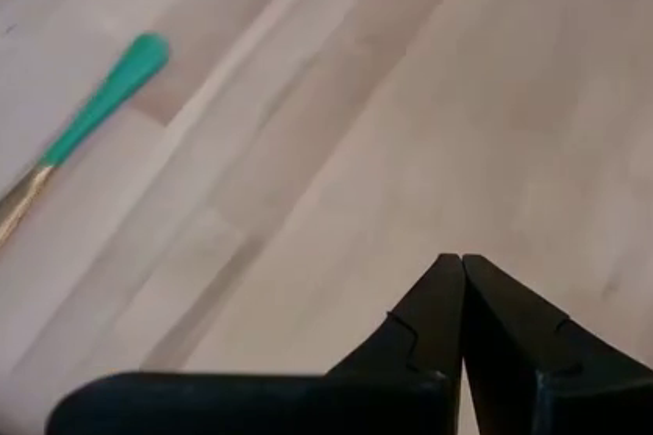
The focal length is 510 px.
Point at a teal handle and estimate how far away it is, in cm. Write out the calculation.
Location: (146, 58)
Edges: (39, 163), (163, 39)
Size in the image = sqrt((163 - 39)^2 + (163 - 39)^2) = 175 px
Actual size ≈ 10.4 cm
Distance from the camera = focal length * actual size / size in the image = 510 * 10.4 / 175 = 30.3 cm
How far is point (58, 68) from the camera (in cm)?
30.5
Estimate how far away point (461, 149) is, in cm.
37.7
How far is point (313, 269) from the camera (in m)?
0.34
